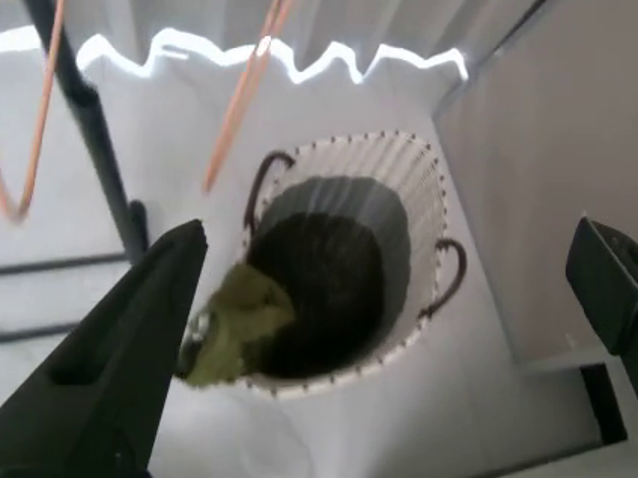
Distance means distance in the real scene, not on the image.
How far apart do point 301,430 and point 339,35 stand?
40.53 inches

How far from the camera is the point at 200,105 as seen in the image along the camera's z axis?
4.272 feet

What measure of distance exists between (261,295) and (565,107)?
82.1 centimetres

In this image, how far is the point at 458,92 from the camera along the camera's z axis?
4.614ft

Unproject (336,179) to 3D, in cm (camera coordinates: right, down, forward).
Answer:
(3.6, -11.9, 97.5)

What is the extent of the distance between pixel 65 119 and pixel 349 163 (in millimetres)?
732

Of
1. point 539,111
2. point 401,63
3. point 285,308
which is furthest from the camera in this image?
point 401,63

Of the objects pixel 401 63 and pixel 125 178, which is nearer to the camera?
pixel 125 178

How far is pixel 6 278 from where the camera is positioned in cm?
106.4

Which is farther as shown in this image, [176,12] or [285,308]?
[176,12]

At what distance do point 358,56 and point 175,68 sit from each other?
51.0 cm

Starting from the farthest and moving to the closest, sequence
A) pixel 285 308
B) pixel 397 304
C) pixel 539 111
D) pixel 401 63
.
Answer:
1. pixel 401 63
2. pixel 539 111
3. pixel 397 304
4. pixel 285 308

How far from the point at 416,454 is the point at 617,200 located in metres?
0.733

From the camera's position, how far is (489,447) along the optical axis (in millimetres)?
1184

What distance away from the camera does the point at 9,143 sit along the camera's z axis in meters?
1.158

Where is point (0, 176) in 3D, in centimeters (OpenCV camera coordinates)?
(-70.6, -13.9, 112.2)

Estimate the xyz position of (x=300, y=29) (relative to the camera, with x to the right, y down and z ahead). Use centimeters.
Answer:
(-4.7, -55.2, 128.8)

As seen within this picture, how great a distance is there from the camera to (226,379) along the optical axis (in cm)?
69.2

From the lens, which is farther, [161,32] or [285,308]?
[161,32]

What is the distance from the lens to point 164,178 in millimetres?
1218

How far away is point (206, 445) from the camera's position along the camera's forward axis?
1.047 m

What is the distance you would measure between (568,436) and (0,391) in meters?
1.341

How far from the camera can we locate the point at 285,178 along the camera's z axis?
0.823 metres
